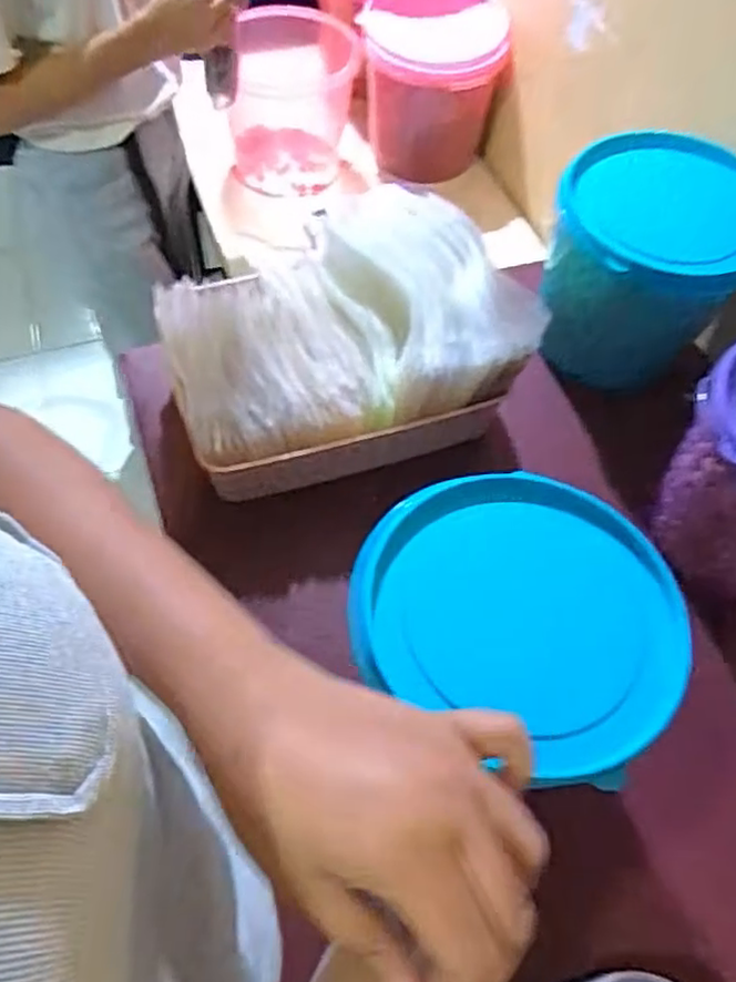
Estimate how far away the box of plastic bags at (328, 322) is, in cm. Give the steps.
Edge pixels: (187, 436), (543, 301)
Actual size ≈ 37.6 cm
Size in the image = √((543 - 187)² + (436 - 301)²) = 381 px
Focal length ≈ 720 px
Distance from the camera = focal length × actual size / size in the image = 720 × 37.6 / 381 = 71.1 cm
